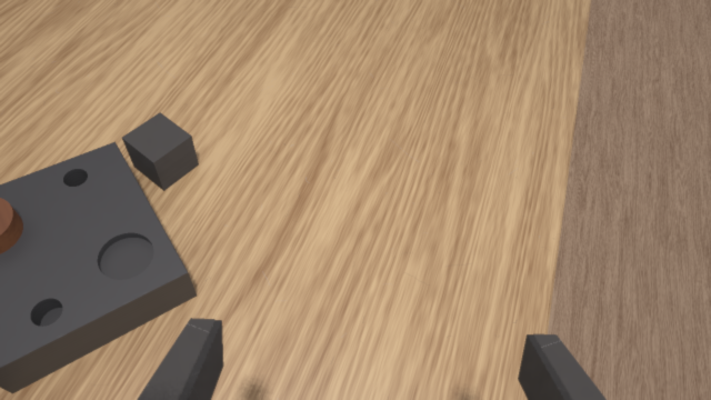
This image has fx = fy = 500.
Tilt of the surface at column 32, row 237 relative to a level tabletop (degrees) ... 0
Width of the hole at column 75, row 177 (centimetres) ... 1.2
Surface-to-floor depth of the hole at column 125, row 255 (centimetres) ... 0.5
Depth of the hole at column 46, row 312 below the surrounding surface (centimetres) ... 1.1
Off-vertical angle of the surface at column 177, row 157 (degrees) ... 0
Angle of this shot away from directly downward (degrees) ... 35
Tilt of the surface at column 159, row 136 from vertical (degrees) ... 90
